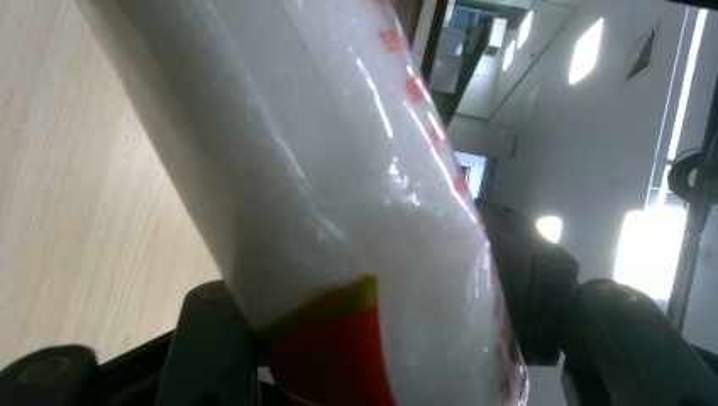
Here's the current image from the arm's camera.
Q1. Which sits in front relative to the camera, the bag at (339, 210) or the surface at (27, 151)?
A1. The bag at (339, 210).

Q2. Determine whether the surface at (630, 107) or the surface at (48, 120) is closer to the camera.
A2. The surface at (48, 120).

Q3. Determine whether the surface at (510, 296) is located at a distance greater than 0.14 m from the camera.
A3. No.

